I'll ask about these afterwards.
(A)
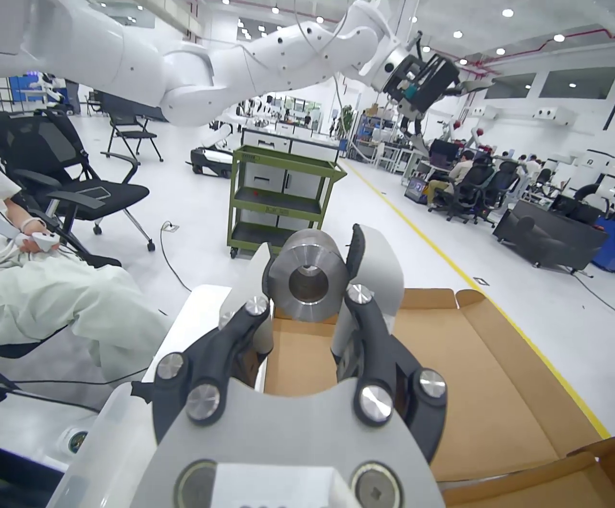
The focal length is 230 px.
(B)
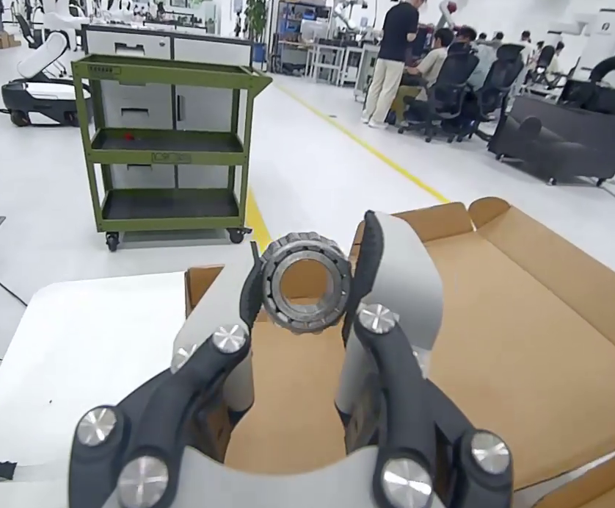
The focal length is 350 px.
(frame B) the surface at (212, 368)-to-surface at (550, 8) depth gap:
4.73 meters.
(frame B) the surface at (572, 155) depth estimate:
2.85 meters.
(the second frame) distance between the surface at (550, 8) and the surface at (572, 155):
3.60 meters.
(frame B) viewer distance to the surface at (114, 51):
1.34 meters.
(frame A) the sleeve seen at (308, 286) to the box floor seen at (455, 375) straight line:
0.42 meters.
